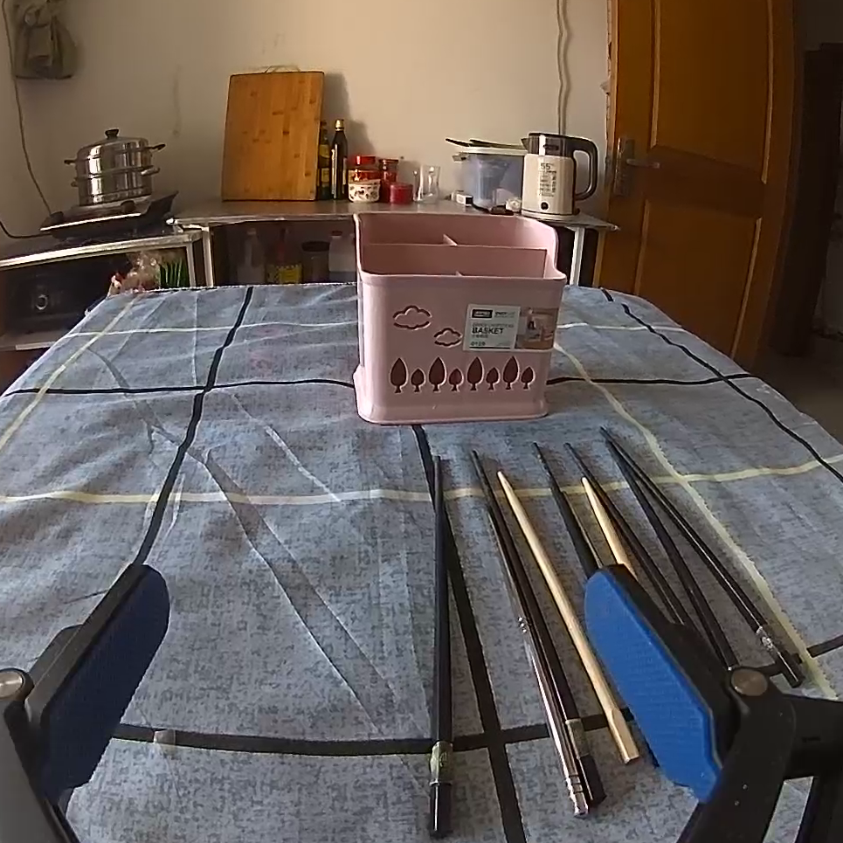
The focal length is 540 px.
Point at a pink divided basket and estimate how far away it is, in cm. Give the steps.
Pixel: (460, 296)
Edges: (359, 318), (557, 319)
Size in the image = √((557 - 359)² + (319 - 318)²) = 198 px
Real size ≈ 14.1 cm
Depth = focal length × real size / size in the image = 540 × 14.1 / 198 = 38.5 cm
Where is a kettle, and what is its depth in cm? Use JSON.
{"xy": [548, 178], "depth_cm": 126.8}
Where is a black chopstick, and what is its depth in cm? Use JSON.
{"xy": [440, 762], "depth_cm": 16.5}
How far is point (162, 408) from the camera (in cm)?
39.4
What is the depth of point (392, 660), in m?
0.210
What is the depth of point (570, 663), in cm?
20.5
